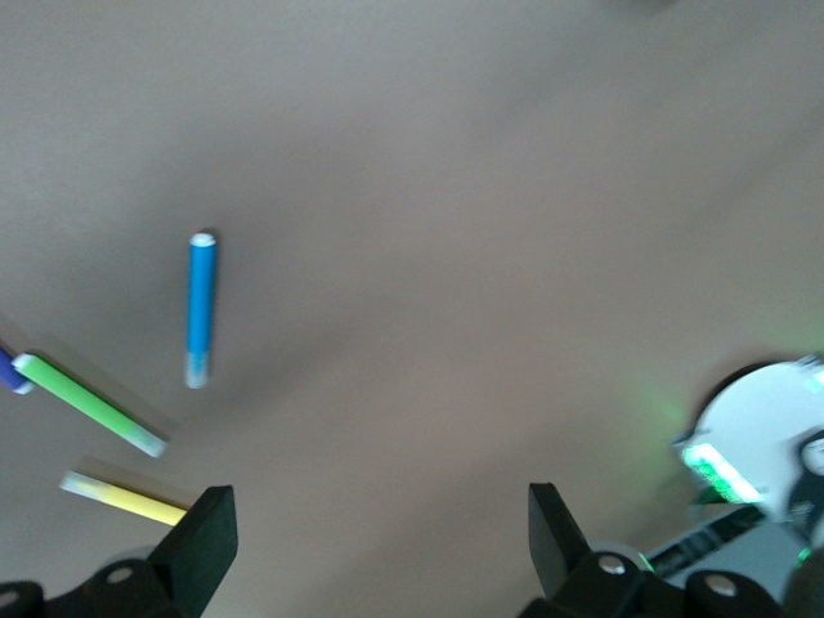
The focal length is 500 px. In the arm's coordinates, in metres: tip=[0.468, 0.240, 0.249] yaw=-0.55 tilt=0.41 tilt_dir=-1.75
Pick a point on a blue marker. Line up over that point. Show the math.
Blue marker: pixel (201, 245)
Spot straight below the gripper: (344, 232)
Error right in the picture ≈ -0.103 m
Error up in the picture ≈ 0.004 m
Picture right, in the arm's axes = (cos(yaw), sin(yaw)) = (cos(-0.55), sin(-0.55)) = (0.853, -0.523)
Picture up, in the arm's axes = (-sin(yaw), cos(yaw)) = (0.523, 0.853)
Move = error right × picture right + error up × picture up = -0.103 × (0.853, -0.523) + 0.004 × (0.523, 0.853) = (-0.086, 0.057) m
Target = tip + move = (0.468, 0.240) + (-0.086, 0.057) = (0.382, 0.297) m
Distance to move = √((-0.086)² + 0.057²) = 0.103 m
Already lined up (within 0.02 m)? 0.103 ≥ 0.02, so no
